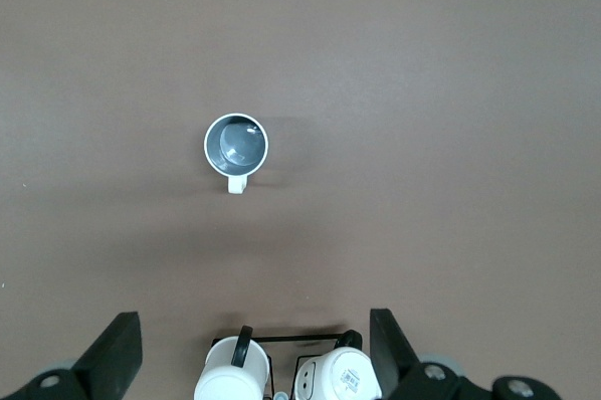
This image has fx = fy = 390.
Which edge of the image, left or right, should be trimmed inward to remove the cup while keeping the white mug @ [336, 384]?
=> Left.
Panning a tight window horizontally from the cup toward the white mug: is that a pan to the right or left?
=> Right.
